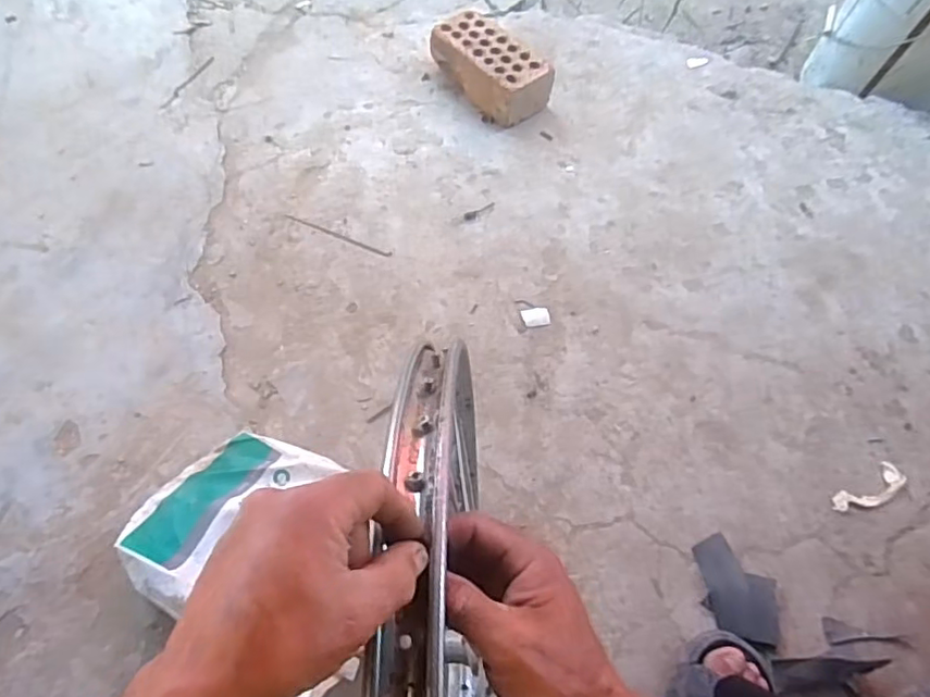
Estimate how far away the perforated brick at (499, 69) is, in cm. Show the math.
Endpoints: (445, 19), (539, 113)
Actual size: about 25.0 cm
Apparent size = sqrt((539 - 445)^2 + (113 - 19)^2) = 133 px
Focal length: about 640 px
Depth = focal length * actual size / apparent size = 640 * 25.0 / 133 = 120.3 cm
